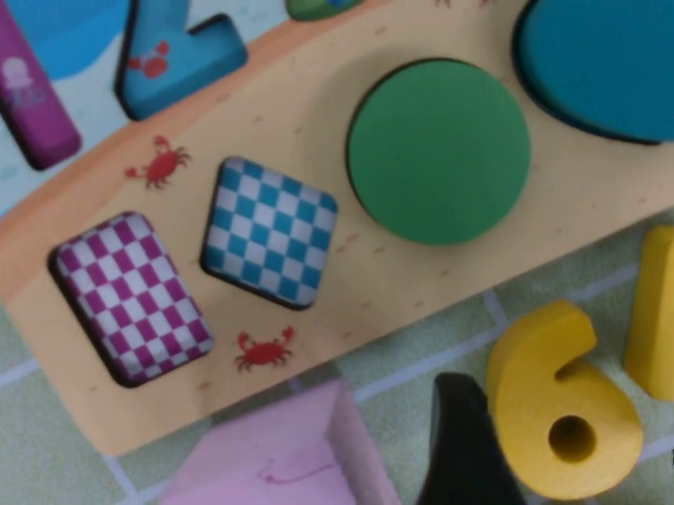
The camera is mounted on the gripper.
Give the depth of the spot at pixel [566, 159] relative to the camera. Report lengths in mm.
123 mm
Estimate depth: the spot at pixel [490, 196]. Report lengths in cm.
11.9 cm
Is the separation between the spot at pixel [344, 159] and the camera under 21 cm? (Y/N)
Y
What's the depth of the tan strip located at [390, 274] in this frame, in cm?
13.0 cm
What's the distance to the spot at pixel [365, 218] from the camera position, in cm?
12.8 cm
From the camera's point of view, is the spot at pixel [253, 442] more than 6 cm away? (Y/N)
Y
